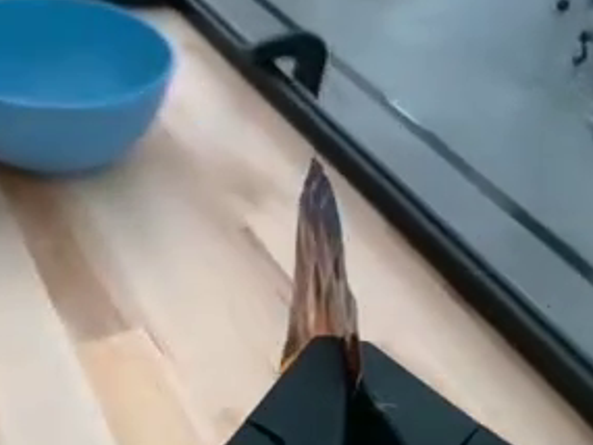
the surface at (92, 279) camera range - 0.367 m
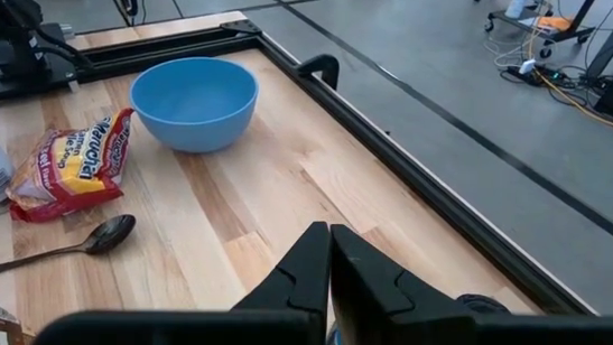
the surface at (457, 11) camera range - 3.541 m
